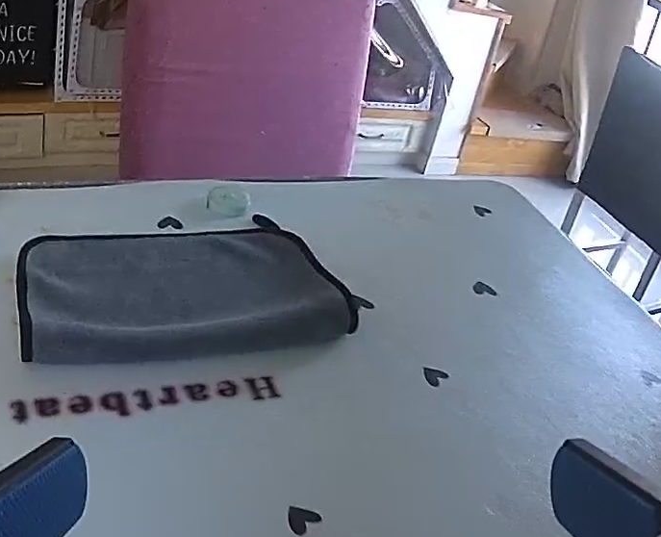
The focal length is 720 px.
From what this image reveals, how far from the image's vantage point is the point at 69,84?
6.882 ft

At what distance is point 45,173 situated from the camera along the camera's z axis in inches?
86.29

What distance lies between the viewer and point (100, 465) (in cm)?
48.1

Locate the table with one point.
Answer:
[514,347]

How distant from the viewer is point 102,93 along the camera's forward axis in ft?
7.083

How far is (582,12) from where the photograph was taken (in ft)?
9.525

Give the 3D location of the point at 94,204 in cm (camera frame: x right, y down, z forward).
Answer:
(-26.1, -7.1, 76.5)

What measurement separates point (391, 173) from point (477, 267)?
1974mm

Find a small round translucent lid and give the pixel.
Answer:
(230, 200)

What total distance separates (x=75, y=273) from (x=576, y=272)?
1.945 feet

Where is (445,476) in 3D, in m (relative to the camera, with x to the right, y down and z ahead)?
(0.091, 0.163, 0.543)

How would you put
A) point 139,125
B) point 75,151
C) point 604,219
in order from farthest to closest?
point 604,219 > point 75,151 > point 139,125

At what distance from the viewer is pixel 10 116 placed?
2.068m

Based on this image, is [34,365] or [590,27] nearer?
[34,365]

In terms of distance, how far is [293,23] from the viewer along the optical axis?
2.037 metres

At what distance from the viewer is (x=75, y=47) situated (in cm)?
203.5

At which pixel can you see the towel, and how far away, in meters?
(182, 294), 0.650 meters

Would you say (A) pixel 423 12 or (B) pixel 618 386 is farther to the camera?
(A) pixel 423 12

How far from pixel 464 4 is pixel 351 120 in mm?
652

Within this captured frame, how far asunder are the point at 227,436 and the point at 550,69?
306.9 centimetres
